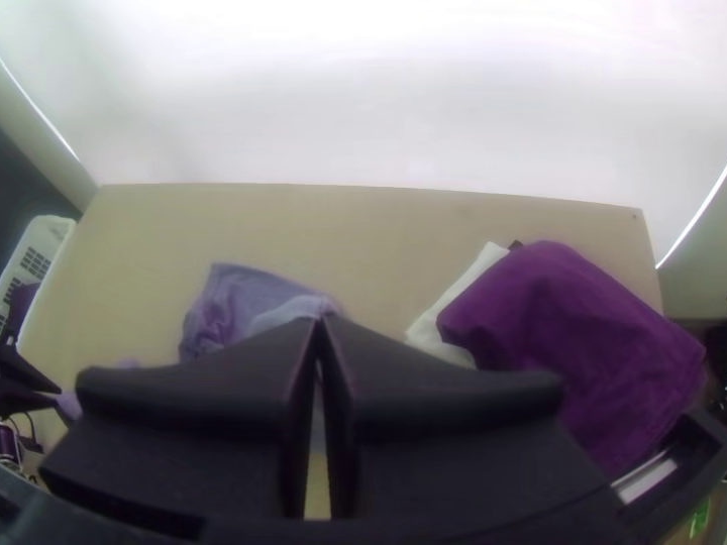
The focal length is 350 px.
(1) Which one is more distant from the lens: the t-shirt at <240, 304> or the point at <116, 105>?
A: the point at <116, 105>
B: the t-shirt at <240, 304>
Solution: A
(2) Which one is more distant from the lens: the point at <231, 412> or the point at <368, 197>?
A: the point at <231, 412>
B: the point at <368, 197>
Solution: B
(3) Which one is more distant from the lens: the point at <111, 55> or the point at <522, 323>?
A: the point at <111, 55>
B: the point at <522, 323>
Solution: A
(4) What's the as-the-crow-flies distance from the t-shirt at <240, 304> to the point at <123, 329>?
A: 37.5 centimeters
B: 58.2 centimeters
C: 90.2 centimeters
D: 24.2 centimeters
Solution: D
